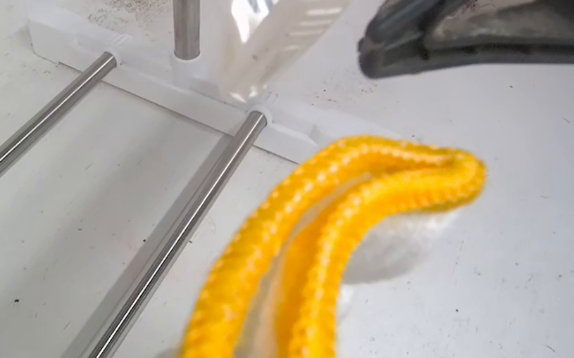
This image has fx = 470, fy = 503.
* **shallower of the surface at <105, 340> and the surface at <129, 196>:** the surface at <105, 340>
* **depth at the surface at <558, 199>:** 437 mm
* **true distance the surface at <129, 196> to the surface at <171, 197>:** 35 mm
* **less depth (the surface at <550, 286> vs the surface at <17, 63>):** the surface at <550, 286>
